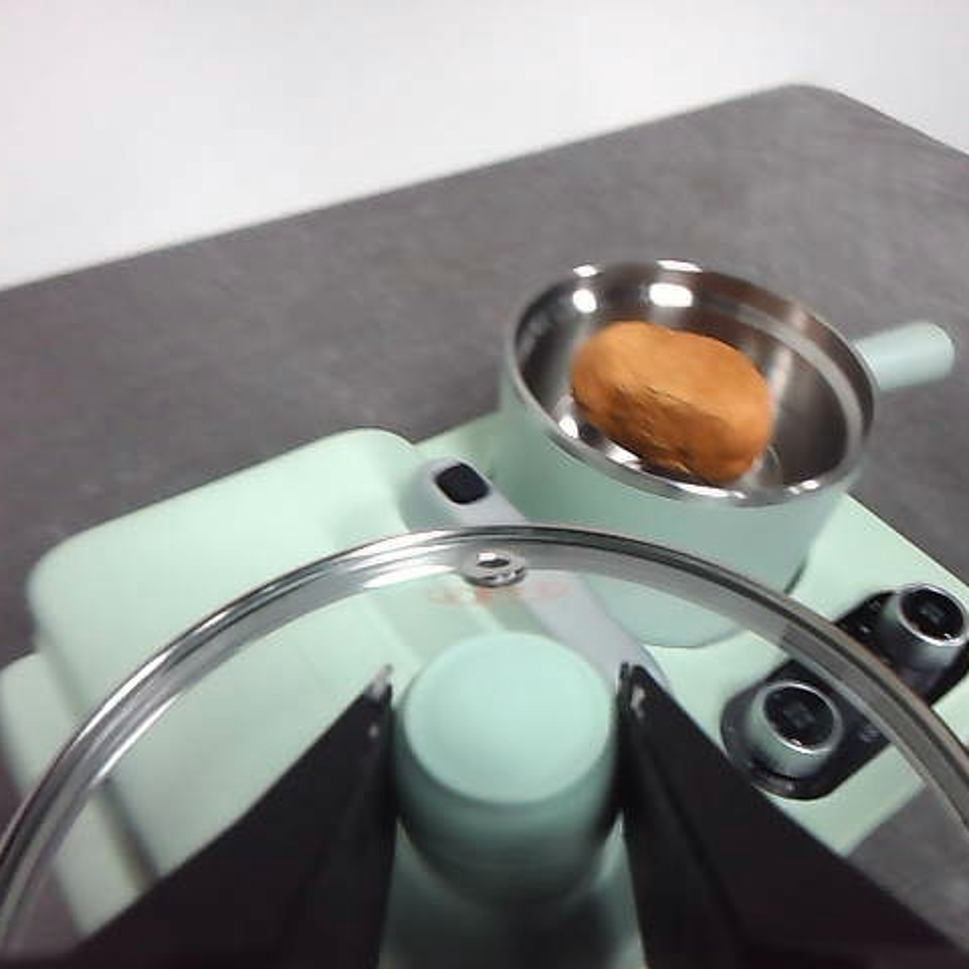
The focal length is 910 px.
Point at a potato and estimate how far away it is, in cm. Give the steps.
Pixel: (675, 394)
Opposite edges: (571, 369), (771, 427)
Apparent size = √((771 - 571)² + (427 - 369)²) = 208 px
Physical size ≈ 8.9 cm
Depth = focal length × physical size / apparent size = 910 × 8.9 / 208 = 38.9 cm
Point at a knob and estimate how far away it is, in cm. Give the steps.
Pixel: (790, 721)
Opposite edges: (770, 770), (813, 685)
Apparent size = √((813 - 770)² + (770 - 685)²) = 95 px
Physical size ≈ 3.6 cm
Depth = focal length × physical size / apparent size = 910 × 3.6 / 95 = 34.5 cm
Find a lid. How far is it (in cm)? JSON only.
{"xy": [422, 715], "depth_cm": 11.3}
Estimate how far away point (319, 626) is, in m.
0.329
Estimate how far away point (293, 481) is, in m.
0.392
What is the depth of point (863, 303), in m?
0.698
